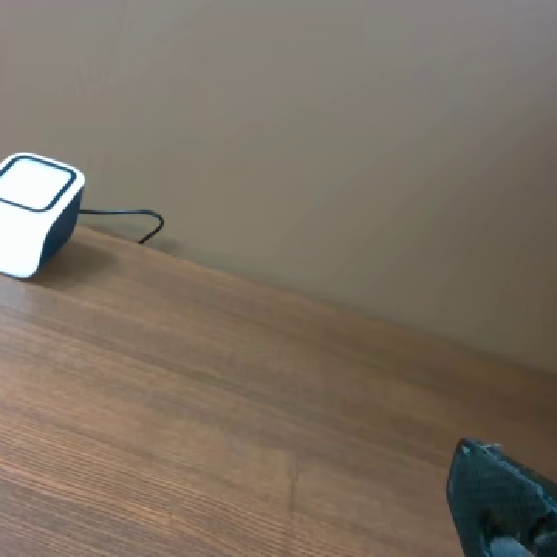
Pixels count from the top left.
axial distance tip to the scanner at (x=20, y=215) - 0.383 metres.
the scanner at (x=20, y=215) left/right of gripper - Left.
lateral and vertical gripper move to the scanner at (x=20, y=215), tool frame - Left 0.179 metres, down 0.073 metres.
